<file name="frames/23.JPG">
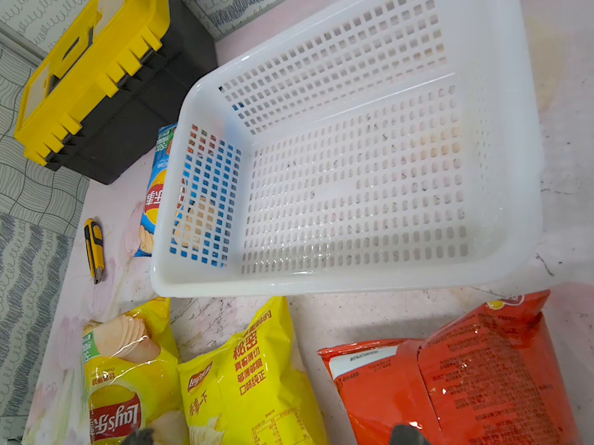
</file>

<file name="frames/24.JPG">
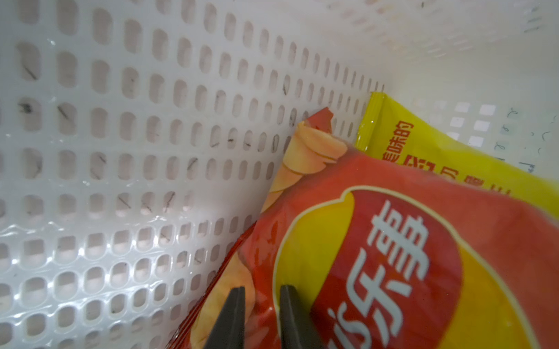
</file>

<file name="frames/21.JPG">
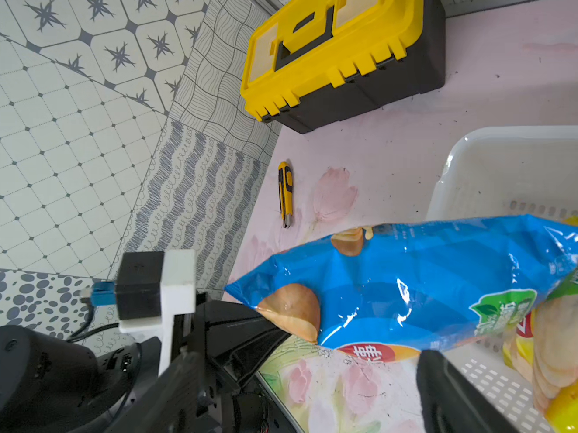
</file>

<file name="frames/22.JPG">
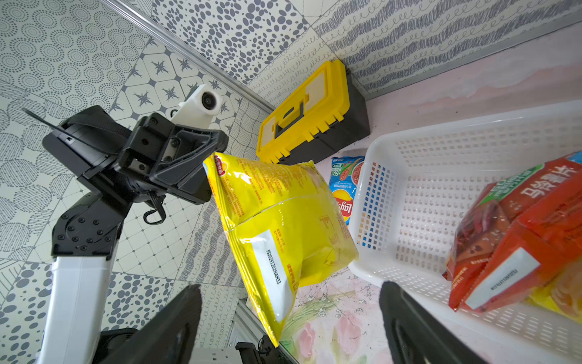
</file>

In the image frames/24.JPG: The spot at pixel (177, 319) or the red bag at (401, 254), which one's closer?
red bag at (401, 254)
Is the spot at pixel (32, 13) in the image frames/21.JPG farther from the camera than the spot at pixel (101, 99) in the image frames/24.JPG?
Yes.
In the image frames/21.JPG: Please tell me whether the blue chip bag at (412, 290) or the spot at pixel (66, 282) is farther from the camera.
spot at pixel (66, 282)
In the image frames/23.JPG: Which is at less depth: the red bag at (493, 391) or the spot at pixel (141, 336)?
red bag at (493, 391)
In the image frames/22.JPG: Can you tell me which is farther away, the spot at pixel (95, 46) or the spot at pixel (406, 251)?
spot at pixel (95, 46)
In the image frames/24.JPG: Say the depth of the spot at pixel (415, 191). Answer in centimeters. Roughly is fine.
8
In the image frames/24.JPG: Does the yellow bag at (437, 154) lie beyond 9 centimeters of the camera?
Yes.
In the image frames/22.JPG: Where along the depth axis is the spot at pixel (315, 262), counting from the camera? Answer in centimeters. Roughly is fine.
19
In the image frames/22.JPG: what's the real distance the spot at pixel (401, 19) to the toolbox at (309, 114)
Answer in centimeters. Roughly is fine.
27
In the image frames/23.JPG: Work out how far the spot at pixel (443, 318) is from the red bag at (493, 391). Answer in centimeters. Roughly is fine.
10
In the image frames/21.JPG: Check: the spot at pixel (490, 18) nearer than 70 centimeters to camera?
Yes.
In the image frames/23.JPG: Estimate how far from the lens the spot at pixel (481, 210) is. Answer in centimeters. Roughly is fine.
32
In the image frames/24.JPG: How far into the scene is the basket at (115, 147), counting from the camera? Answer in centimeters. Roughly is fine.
9
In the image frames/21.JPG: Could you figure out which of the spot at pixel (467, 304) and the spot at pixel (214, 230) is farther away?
spot at pixel (214, 230)
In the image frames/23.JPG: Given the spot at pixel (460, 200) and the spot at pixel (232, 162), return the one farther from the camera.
spot at pixel (232, 162)
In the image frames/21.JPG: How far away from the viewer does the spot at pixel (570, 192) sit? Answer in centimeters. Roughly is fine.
31
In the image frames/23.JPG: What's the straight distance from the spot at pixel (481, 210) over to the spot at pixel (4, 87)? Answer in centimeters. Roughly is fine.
90
